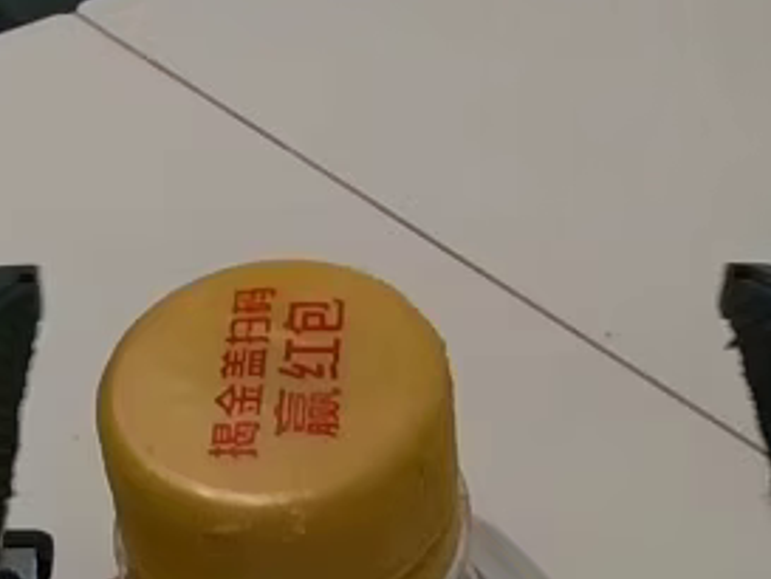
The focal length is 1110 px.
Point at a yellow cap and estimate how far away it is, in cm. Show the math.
Location: (278, 436)
Opposite edges: (111, 482), (453, 446)
Size in the image = √((453 − 111)² + (482 − 446)²) = 344 px
True size ≈ 2.7 cm
Depth = focal length × true size ÷ size in the image = 1110 × 2.7 ÷ 344 = 8.7 cm
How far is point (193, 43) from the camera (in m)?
0.618
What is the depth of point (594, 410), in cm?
33.9
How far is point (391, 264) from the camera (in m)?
0.417
